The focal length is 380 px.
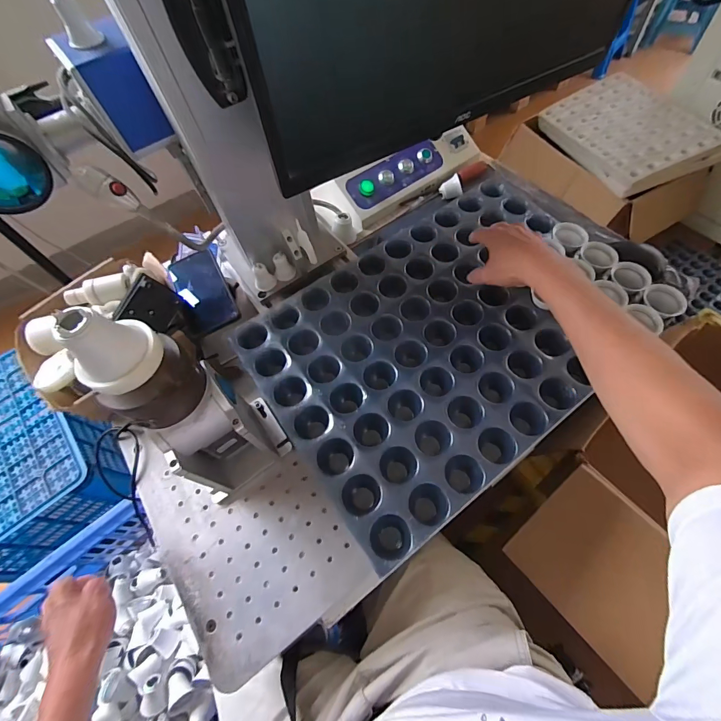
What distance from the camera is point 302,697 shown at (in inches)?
20.18

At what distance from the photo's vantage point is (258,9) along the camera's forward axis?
27.1 cm

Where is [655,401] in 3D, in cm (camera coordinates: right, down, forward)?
(26.0, 3.5, 32.2)

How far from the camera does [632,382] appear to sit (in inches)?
13.41

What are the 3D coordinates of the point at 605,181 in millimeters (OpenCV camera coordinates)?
(919, -670, 1338)

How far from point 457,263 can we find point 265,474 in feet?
1.382

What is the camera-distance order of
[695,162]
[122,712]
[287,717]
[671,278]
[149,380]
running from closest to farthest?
[149,380] < [287,717] < [671,278] < [122,712] < [695,162]

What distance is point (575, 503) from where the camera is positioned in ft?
1.848

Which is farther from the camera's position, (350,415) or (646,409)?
(350,415)

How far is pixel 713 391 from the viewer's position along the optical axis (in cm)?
30.7

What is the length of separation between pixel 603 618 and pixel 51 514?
1324mm

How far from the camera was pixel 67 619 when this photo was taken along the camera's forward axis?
1.330 feet

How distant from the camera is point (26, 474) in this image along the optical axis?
108.5 cm

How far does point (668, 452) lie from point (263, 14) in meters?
0.481

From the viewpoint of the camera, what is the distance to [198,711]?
30.96 inches

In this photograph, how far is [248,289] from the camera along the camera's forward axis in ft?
2.049

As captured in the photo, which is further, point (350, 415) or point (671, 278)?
point (671, 278)

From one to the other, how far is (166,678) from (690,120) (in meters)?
2.302

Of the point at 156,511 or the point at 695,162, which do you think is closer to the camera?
the point at 156,511

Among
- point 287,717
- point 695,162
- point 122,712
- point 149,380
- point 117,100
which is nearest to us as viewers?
point 149,380

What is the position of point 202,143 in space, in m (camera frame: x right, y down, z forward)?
(-0.180, -0.249, 0.424)

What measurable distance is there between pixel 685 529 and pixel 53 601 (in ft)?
1.898

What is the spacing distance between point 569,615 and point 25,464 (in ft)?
4.438
